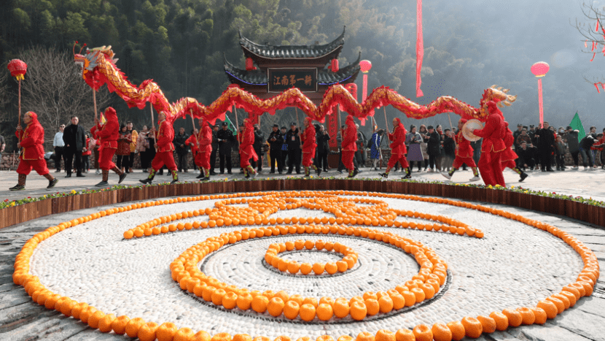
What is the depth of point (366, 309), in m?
2.102
